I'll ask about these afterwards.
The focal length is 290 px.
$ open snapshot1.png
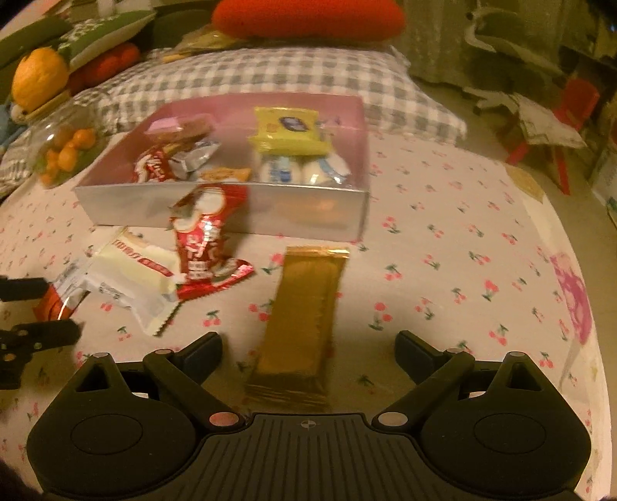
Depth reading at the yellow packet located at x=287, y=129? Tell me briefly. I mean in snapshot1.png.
Estimated at 22.0 cm.

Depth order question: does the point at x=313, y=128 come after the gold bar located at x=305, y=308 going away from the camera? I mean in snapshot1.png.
Yes.

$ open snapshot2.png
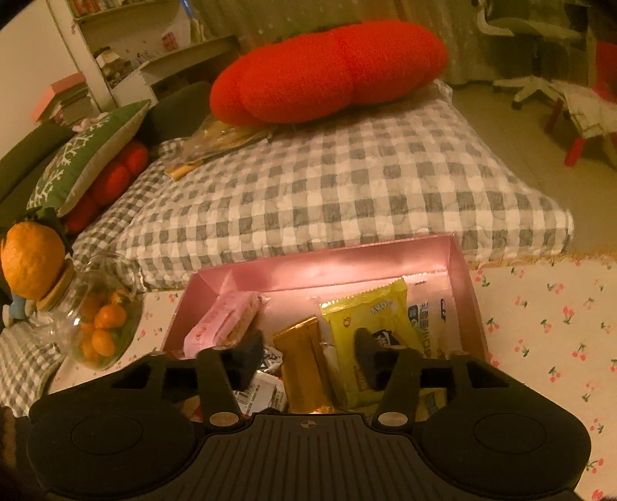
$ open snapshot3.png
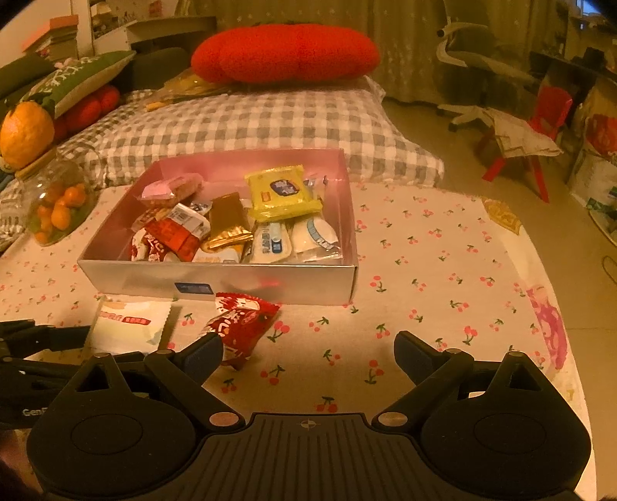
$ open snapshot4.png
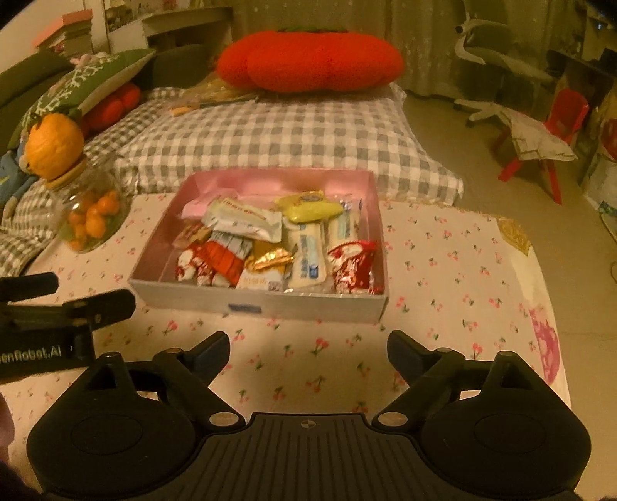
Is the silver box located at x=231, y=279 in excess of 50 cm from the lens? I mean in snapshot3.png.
No.

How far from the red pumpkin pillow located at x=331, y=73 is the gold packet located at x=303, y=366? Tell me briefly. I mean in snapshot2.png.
It's about 29.2 cm.

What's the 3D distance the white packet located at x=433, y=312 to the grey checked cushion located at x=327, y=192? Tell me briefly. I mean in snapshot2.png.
~14.9 cm

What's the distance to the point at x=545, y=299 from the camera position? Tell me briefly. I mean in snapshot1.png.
I'd say 16.9 cm.

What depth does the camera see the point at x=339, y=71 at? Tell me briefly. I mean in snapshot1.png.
About 31.1 cm from the camera.

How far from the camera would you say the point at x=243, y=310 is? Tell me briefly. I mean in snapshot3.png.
Close to 20.0 cm.

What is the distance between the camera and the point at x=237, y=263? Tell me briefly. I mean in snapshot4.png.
That's 28.7 cm.

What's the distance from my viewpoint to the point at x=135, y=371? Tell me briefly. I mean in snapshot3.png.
Depth: 7.4 cm.

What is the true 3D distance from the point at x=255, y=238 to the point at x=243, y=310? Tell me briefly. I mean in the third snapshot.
Best guess: 7.5 cm.

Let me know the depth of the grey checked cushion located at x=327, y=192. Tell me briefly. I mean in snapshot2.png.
Its depth is about 26.8 cm.

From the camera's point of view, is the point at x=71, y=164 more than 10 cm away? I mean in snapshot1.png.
Yes.

